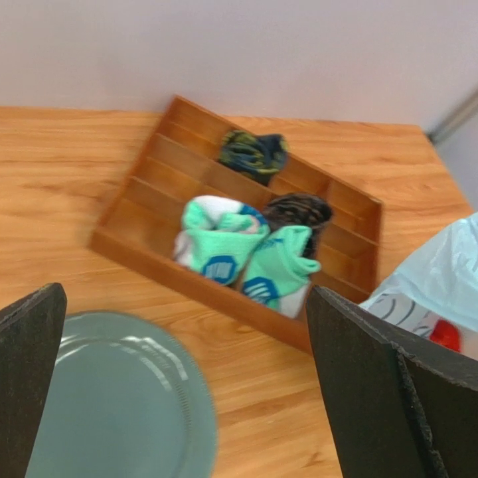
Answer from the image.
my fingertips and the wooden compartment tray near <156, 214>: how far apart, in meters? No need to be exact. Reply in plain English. Distance from the claw tips to the wooden compartment tray near <156, 214> is estimated at 0.40 m.
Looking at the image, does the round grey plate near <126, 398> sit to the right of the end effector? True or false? false
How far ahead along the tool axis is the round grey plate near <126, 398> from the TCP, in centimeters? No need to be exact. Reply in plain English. Only counting the approach direction, the round grey plate near <126, 398> is forward of the fingertip plane by 7 cm.
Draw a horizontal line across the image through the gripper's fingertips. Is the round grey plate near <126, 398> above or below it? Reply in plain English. The round grey plate near <126, 398> appears below the gripper's fingertips in the image.
